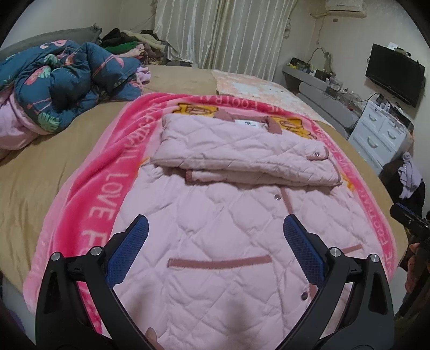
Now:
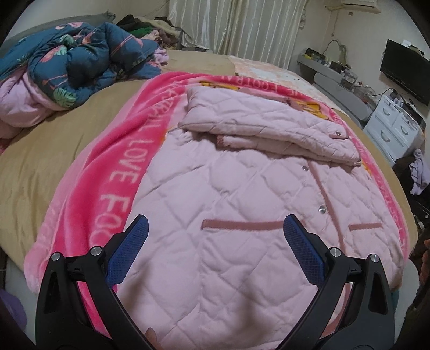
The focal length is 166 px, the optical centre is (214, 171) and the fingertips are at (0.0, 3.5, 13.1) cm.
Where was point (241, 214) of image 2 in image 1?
[205, 253]
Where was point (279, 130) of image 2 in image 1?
[249, 162]
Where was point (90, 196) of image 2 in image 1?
[73, 231]
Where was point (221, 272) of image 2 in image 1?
[185, 305]
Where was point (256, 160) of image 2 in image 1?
[225, 193]
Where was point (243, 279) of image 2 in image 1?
[204, 311]
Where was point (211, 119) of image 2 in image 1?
[180, 155]
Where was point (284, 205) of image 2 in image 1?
[249, 241]
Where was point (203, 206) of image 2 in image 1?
[170, 245]
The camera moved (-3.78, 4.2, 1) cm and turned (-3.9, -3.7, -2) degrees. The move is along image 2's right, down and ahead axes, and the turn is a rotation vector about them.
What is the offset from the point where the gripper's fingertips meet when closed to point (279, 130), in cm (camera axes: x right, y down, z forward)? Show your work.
In image 1: (249, 162)
Lens distortion: too large to triangulate
Depth by eye ≈ 29.1 cm
Right of the camera ≈ 12.3 cm
Down from the camera ≈ -7.7 cm
Offset = (right, down, depth) - fingertips = (12.3, -7.7, 29.1) - (0.0, 3.5, 13.1) = (12.3, -11.2, 16.0) cm
Would closing now pinch that exact spot? no
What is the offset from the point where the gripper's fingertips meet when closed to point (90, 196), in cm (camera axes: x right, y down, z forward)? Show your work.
In image 1: (73, 231)
Lens distortion: too large to triangulate
Depth by eye ≈ 20.3 cm
Right of the camera ≈ -19.5 cm
Down from the camera ≈ 3.9 cm
Offset = (right, down, depth) - fingertips = (-19.5, 3.9, 20.3) - (0.0, 3.5, 13.1) = (-19.5, 0.4, 7.2) cm
Would closing now pinch that exact spot? no
